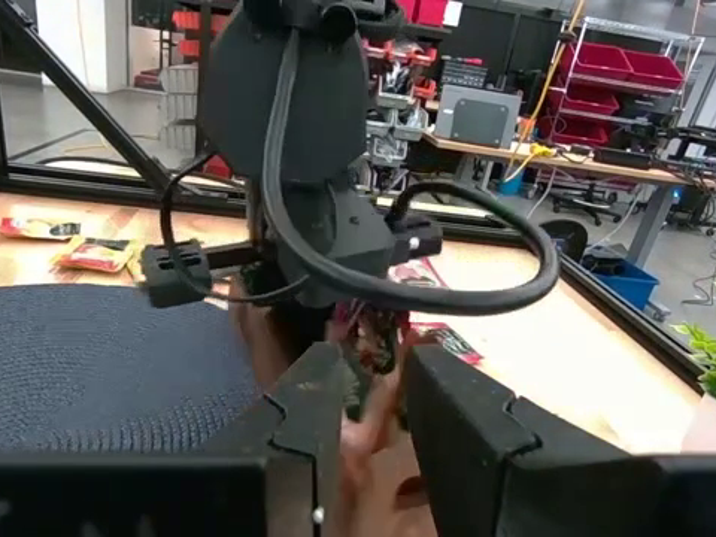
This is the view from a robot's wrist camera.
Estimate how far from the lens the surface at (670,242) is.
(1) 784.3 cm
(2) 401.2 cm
2
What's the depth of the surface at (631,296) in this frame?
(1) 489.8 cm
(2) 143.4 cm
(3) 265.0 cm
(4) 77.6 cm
3
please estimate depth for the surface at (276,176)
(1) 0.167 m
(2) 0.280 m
1
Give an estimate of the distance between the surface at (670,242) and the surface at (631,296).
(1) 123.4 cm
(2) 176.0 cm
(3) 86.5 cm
2
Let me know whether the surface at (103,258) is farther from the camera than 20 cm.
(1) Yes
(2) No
1
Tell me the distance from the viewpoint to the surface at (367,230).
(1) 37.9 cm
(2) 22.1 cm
2
